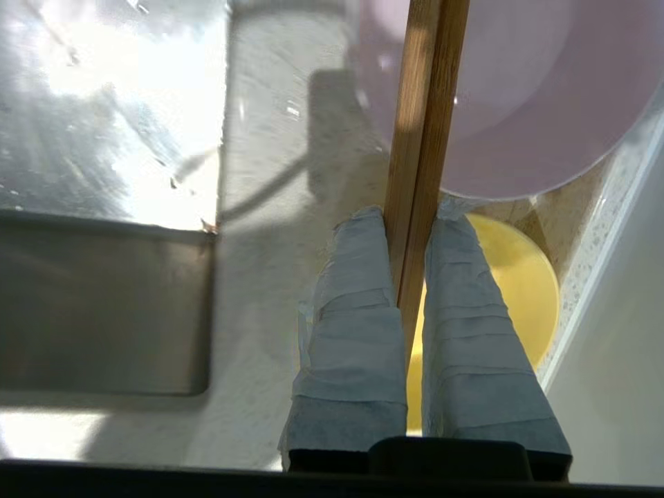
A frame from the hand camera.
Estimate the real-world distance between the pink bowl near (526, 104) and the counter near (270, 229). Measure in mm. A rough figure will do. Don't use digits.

One hundred thirty-one millimetres.

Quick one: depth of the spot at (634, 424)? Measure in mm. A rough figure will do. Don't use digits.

One hundred eighty-nine millimetres.

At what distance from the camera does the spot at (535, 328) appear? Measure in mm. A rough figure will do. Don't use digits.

Two hundred twenty-one millimetres.

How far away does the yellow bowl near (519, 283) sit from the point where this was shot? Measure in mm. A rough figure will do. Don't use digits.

Two hundred eleven millimetres.

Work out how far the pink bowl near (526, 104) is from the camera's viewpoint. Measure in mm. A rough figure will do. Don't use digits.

One hundred eighty-seven millimetres.

